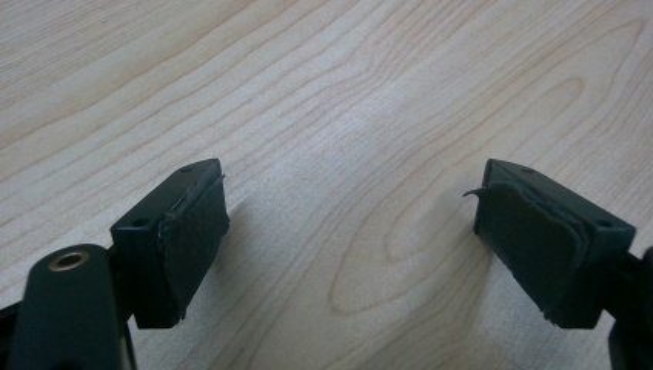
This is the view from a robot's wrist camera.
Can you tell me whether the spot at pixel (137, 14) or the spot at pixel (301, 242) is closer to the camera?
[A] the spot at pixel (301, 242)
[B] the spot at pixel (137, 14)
A

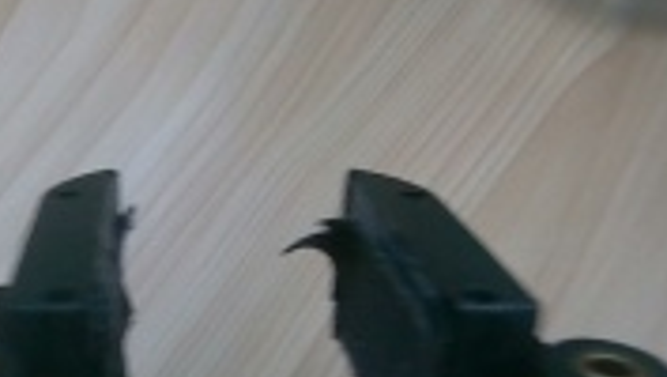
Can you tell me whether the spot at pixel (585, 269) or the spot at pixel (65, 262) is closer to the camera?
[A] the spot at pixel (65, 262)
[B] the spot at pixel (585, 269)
A

